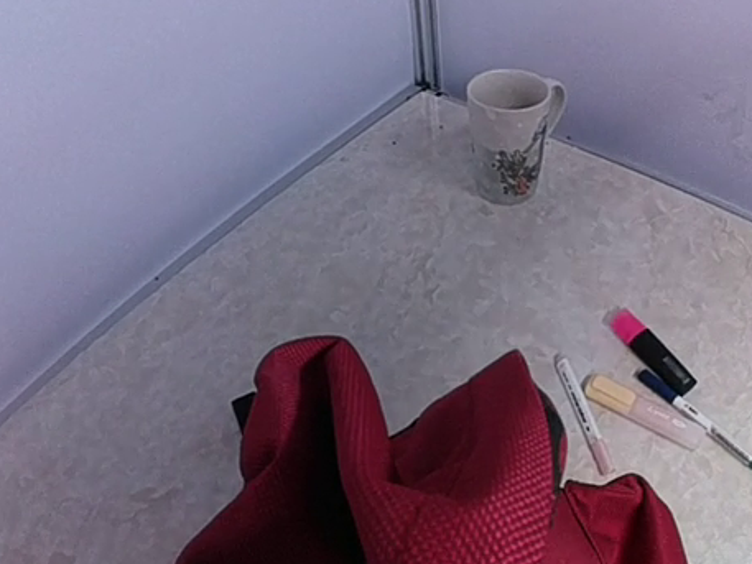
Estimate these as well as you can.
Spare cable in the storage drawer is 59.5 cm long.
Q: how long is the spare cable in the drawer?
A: The spare cable is 59.5 cm long.
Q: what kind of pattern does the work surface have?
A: mottled, marble-like
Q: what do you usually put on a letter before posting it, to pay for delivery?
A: a postage stamp
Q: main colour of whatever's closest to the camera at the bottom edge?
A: dark red
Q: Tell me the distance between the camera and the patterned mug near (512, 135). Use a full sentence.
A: The camera is separated from the patterned mug near (512, 135) by 611 millimeters.
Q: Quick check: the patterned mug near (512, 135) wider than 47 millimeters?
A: yes
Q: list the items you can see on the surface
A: mug, markers, pens, textured fabric
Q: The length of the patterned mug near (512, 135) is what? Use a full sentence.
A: The maximum extent of the patterned mug near (512, 135) is roughly 158 millimeters.
